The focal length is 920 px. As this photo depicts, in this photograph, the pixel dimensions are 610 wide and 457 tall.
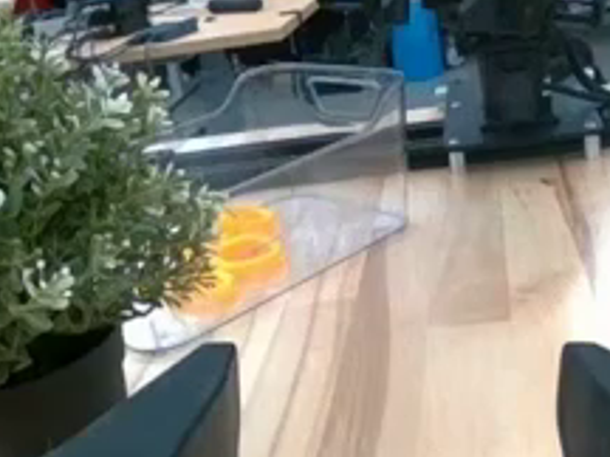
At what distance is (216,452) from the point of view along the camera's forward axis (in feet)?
0.30

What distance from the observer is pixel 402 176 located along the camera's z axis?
73.6cm

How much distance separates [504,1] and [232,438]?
49.6 cm

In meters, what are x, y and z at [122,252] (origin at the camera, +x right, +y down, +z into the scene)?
(-0.070, 0.009, 0.355)

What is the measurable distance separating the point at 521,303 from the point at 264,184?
270mm

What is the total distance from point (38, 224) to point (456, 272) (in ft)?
1.01

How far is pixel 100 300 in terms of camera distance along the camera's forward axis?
0.35 m

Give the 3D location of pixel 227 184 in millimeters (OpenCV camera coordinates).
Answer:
(-67, -38, 793)

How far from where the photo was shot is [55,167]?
1.163ft

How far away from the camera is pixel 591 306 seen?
509 mm

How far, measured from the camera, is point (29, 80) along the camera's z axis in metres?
0.38

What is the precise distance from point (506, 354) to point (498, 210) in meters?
0.20

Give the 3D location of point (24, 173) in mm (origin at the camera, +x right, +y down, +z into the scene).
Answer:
(-106, -21, 347)

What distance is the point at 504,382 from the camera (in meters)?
0.46

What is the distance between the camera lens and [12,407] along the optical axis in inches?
15.21

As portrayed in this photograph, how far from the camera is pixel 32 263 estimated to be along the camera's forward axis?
0.34 metres
